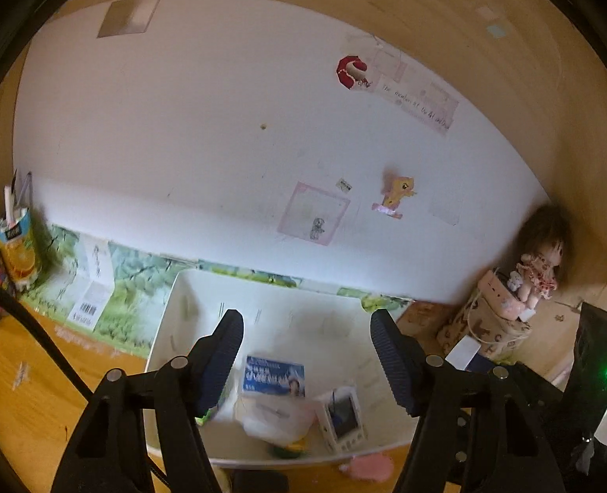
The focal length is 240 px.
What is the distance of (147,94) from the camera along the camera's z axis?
19.0cm

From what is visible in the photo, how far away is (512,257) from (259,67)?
0.624 meters

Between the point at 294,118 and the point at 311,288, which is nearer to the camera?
the point at 294,118

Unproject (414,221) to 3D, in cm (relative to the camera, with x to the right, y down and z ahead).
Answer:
(16.1, -3.7, 32.6)

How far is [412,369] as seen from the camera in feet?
0.236

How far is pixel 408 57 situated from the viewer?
0.658 feet

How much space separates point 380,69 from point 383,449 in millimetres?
418

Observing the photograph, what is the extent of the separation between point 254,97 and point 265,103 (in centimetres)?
1.3

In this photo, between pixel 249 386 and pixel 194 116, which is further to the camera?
pixel 249 386

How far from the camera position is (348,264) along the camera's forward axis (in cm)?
35.3

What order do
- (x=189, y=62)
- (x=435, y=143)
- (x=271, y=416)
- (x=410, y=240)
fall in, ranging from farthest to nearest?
(x=410, y=240) > (x=435, y=143) > (x=271, y=416) > (x=189, y=62)

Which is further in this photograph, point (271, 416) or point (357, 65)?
point (271, 416)

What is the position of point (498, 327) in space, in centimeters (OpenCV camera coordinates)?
(38.4, 15.7, 34.0)

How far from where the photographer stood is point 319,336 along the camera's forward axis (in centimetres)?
40.3

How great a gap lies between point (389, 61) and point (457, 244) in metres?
0.314

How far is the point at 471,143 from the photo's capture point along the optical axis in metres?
0.266

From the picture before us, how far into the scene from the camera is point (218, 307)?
0.352 meters

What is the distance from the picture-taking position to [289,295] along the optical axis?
358 mm

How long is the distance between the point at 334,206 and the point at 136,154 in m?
0.259

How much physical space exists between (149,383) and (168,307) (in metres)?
0.222

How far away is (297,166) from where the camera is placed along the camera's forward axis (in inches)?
10.53

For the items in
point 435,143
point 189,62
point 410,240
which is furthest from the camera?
point 410,240

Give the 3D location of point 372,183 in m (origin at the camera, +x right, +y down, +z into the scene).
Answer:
(0.087, -0.080, 0.289)
